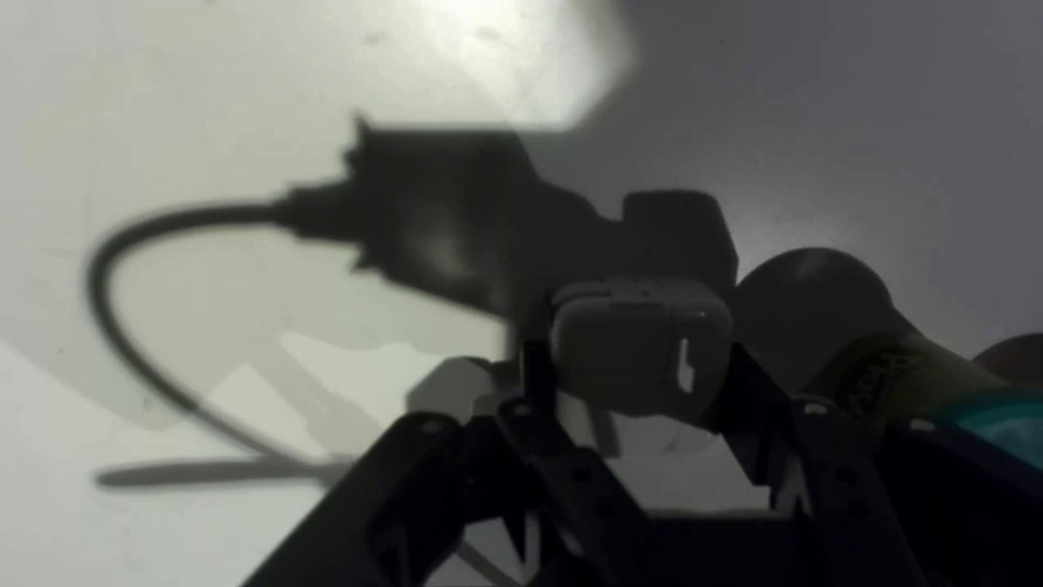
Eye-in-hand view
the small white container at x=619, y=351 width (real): 1.8 inches.
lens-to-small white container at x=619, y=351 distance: 5.8 inches.
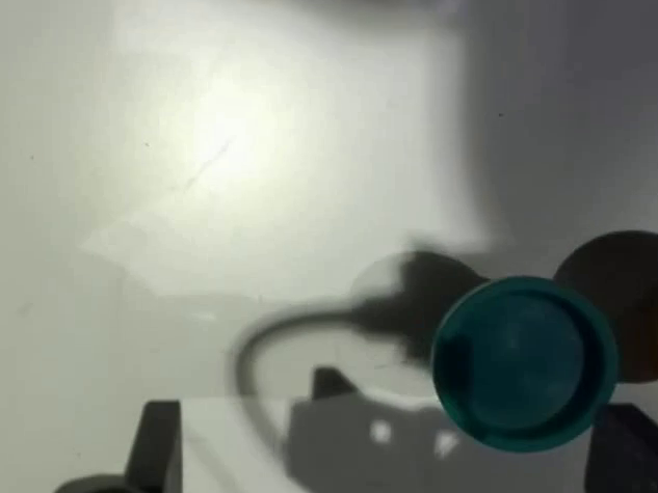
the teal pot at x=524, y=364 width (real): 2.0 inches.
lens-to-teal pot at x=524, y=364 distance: 8.7 inches.
